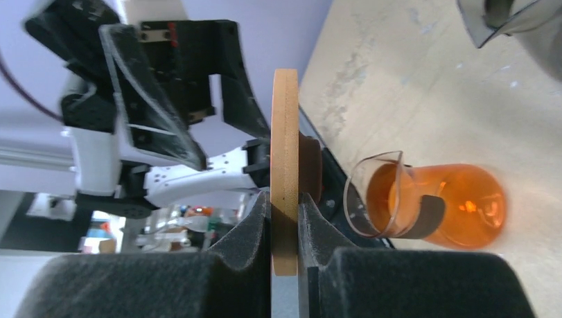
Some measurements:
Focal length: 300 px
- Let me know the depth of point <139, 100>. Report lengths in m.
- Somewhere near 0.25 m.
- What distance is point <55, 185> from the camera at in m?
- It's about 0.89 m away.
- Point <87, 129> is how far from point <246, 152> in m?
- It comes to 0.24 m.
